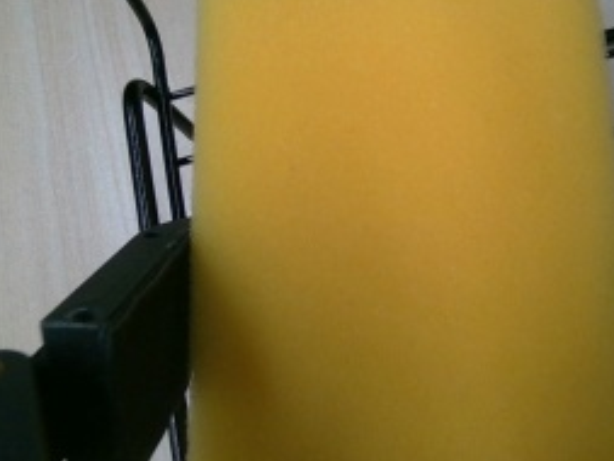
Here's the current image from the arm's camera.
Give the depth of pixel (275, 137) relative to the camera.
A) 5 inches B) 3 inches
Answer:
B
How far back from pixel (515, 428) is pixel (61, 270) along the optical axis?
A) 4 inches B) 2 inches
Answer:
A
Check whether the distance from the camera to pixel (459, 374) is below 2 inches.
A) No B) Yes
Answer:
A
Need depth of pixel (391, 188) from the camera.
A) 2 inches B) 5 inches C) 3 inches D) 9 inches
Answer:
C
